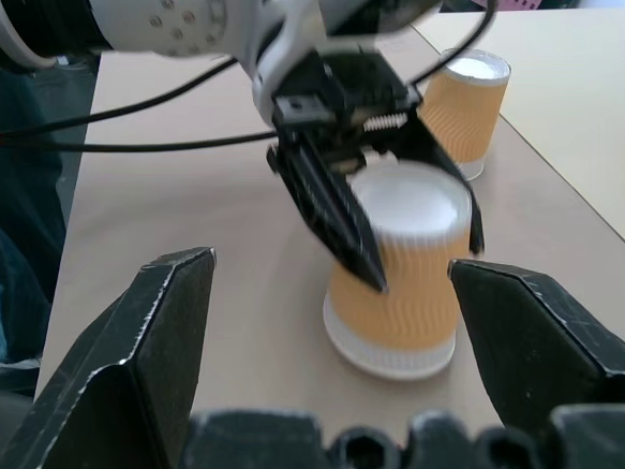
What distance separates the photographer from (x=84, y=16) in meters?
0.22

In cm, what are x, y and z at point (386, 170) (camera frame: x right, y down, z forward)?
(3.5, -3.1, 20.2)

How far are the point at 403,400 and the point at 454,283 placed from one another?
0.13m

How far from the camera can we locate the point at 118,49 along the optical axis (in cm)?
24.2

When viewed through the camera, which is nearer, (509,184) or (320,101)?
(320,101)

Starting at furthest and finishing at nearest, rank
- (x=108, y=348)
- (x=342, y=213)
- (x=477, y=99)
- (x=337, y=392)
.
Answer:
(x=477, y=99), (x=337, y=392), (x=342, y=213), (x=108, y=348)

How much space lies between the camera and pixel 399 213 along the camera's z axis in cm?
18.3

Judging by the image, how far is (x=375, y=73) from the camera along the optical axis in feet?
0.68

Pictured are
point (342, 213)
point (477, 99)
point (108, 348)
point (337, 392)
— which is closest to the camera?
point (108, 348)

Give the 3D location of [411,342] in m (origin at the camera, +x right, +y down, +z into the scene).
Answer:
(0.050, 0.055, 0.216)

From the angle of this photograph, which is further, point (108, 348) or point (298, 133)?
point (298, 133)

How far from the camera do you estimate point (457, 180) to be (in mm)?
209

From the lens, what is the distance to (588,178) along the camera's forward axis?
0.37 meters

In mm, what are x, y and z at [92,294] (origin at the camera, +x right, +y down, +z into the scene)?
(-133, 36, 253)

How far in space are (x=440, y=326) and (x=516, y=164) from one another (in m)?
0.23

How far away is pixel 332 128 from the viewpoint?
0.20 metres

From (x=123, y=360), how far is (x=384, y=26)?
178mm

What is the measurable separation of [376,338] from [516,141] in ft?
0.94

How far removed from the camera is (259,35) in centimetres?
22.5

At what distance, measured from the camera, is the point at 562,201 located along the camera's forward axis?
1.148 ft

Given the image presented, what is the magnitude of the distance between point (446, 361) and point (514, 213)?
0.16m

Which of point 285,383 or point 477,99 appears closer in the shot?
point 285,383

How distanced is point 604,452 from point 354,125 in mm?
174
